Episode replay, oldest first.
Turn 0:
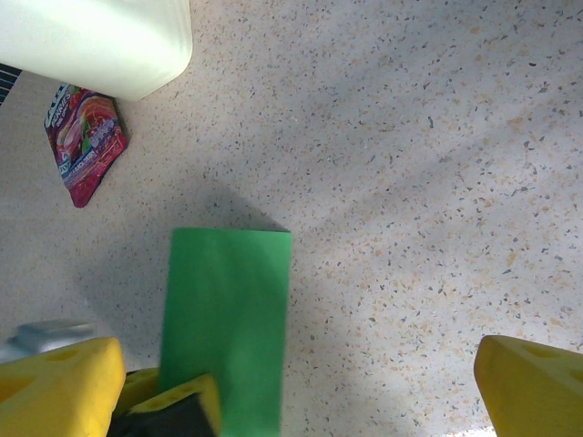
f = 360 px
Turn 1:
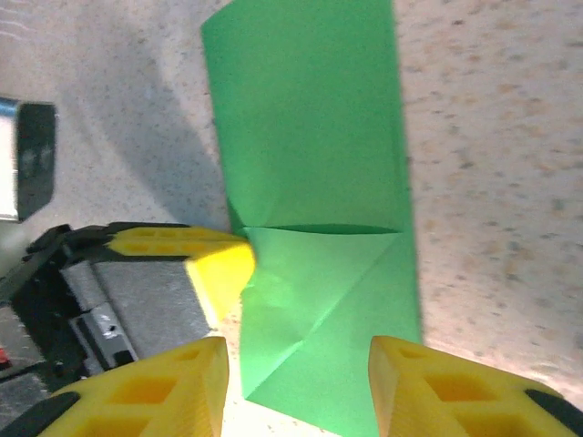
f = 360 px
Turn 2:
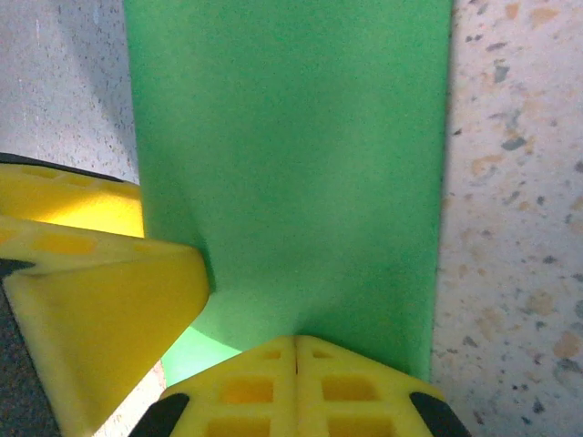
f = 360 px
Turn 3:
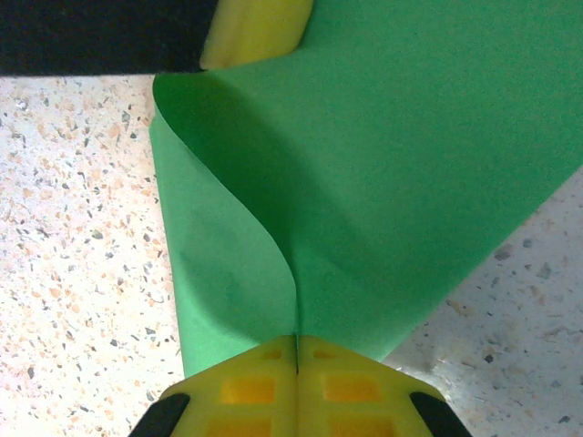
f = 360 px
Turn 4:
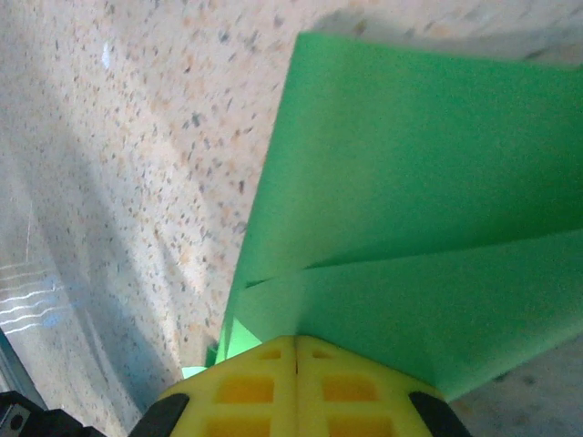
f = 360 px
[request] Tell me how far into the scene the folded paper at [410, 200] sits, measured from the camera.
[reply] The depth is 2.7 inches.
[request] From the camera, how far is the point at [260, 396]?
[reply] 2.8 inches, roughly.
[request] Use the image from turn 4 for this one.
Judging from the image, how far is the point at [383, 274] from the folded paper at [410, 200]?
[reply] Best guess: 0.6 inches.
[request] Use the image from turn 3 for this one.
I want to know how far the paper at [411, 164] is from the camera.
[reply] Depth: 3.4 inches.
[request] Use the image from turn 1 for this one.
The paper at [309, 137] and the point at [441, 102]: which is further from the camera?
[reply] I think the paper at [309, 137].
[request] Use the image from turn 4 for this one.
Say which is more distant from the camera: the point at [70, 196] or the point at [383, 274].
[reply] The point at [70, 196] is the more distant one.
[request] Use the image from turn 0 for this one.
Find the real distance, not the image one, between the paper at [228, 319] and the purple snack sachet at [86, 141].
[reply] Estimated: 11.5 inches.
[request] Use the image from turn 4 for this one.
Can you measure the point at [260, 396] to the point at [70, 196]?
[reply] I'd say 7.5 inches.
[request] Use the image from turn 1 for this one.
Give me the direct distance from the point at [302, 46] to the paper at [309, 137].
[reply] Roughly 1.4 inches.
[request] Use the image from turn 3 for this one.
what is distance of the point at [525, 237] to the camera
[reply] That's 3.3 inches.
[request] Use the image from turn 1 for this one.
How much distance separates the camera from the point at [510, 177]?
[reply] I'd estimate 4.0 inches.
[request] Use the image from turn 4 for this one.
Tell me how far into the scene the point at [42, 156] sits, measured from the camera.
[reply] Roughly 9.3 inches.
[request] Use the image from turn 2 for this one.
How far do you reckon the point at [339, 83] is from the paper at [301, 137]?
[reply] Around 0.6 inches.
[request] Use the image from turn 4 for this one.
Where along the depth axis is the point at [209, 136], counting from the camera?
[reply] 4.3 inches or so.
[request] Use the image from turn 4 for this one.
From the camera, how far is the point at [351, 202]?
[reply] It's about 3.1 inches away.
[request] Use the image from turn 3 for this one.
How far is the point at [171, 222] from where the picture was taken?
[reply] Looks like 4.3 inches.
